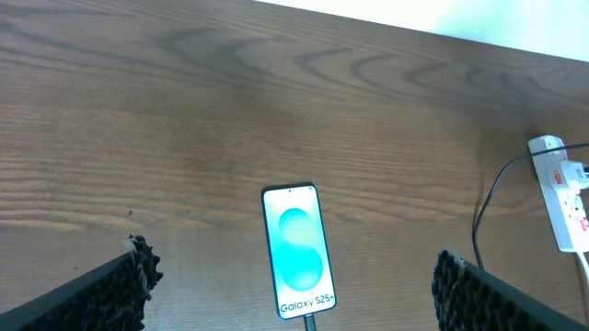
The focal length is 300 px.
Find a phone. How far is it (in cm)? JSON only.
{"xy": [295, 233], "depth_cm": 38.0}
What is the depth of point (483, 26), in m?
0.564
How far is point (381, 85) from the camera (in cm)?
49.6
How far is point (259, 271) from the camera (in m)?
0.364
